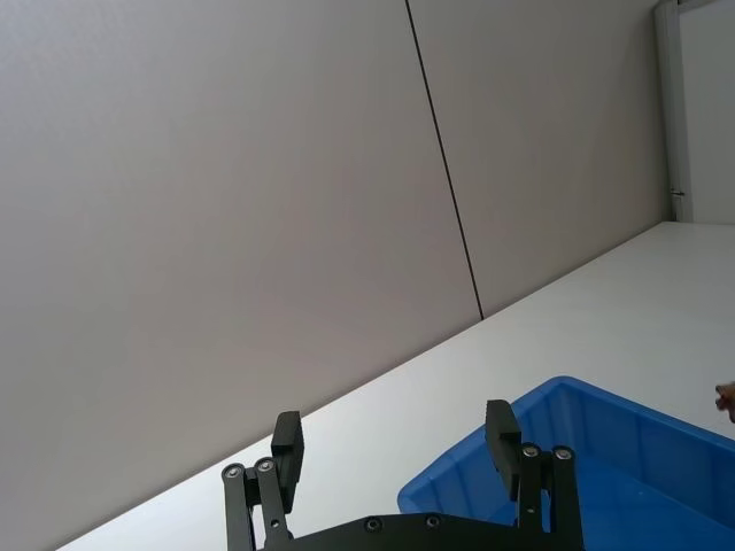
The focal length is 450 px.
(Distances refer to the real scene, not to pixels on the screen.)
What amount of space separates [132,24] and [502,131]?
450mm

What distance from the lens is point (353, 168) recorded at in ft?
1.738

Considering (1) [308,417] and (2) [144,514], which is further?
(1) [308,417]

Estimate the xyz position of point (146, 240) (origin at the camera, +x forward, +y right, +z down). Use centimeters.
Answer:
(43.9, -21.7, -2.8)

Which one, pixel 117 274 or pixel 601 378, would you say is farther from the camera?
pixel 601 378

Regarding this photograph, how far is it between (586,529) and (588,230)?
1.685 ft

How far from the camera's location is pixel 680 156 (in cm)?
71.0

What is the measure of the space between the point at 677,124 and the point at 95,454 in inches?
35.03

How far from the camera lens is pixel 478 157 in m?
0.606

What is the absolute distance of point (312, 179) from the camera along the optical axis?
510 millimetres

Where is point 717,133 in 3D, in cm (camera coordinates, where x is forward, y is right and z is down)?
(66.0, 51.2, -19.9)

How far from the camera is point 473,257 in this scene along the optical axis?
24.74 inches

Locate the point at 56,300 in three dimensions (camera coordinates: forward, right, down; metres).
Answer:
(0.408, -0.285, 0.029)

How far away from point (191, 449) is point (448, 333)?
1.149ft

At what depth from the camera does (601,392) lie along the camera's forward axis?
1.113ft

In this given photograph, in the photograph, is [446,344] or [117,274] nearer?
[117,274]

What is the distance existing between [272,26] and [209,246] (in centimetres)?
23.9

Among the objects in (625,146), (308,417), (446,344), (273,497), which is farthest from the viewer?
(625,146)

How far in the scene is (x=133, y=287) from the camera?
0.437 m

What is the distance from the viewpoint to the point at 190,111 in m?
0.445

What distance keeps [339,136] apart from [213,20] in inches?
6.69

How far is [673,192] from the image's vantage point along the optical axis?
74.5 centimetres

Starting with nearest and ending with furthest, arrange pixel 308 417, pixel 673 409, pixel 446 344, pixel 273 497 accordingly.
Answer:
pixel 273 497 → pixel 673 409 → pixel 308 417 → pixel 446 344
